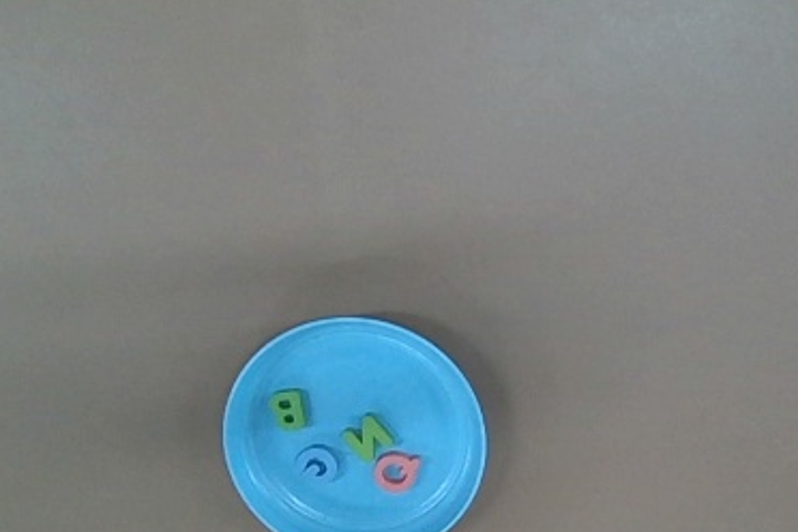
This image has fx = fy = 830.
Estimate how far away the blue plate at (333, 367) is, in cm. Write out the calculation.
Real size ≈ 19.7 cm
Opposite edges: (224, 439), (485, 439)
Size in pixels = 485 - 224 = 261 px
Depth = focal length · real size / size in pixels = 830 · 19.7 / 261 = 62.6 cm
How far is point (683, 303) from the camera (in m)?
0.62
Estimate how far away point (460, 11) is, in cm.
56.6
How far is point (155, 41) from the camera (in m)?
0.57
